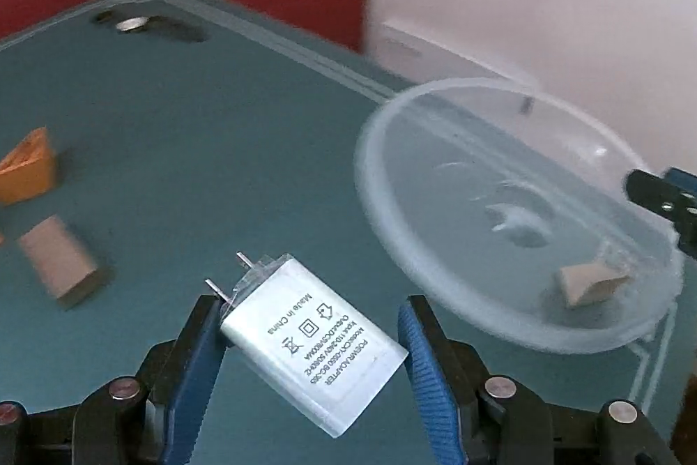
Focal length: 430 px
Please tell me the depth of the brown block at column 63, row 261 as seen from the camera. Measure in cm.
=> 20.6
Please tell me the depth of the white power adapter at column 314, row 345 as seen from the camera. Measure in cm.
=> 10.1
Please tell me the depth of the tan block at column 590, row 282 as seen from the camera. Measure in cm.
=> 20.7
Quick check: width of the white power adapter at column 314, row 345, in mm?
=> 29
